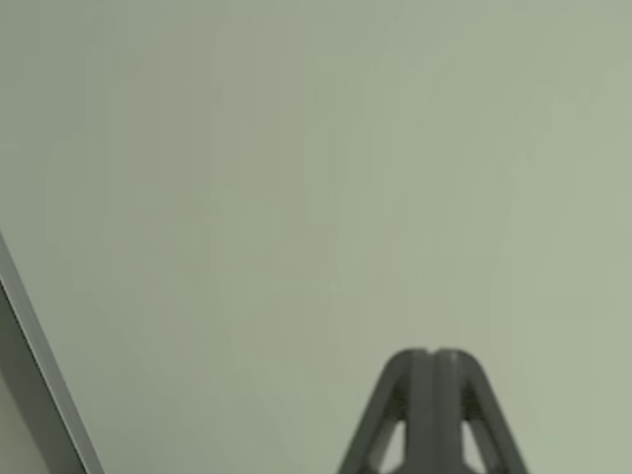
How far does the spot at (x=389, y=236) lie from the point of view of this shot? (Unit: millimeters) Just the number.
643
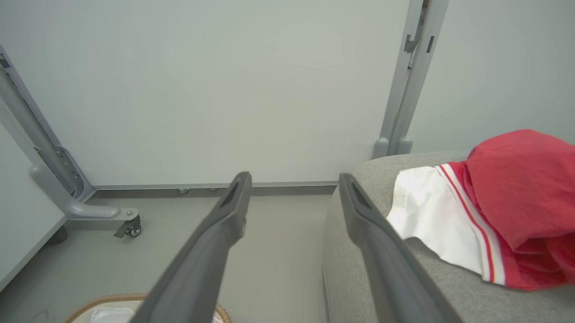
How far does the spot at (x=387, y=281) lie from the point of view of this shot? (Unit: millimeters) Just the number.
61
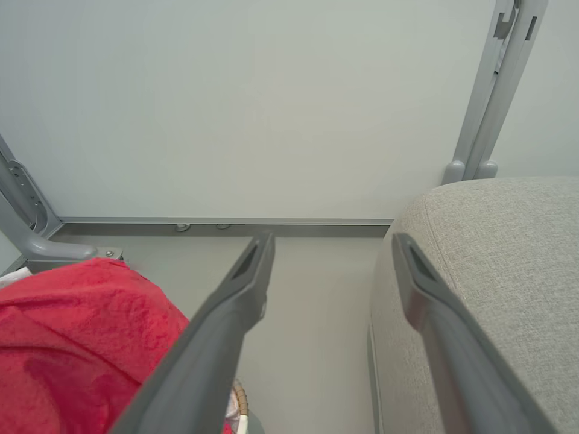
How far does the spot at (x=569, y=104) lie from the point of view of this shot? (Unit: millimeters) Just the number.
486
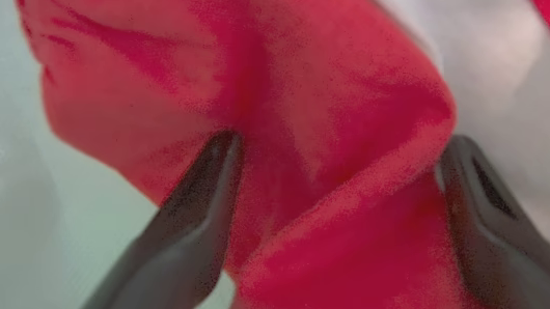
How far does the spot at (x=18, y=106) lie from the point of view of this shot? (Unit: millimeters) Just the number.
134
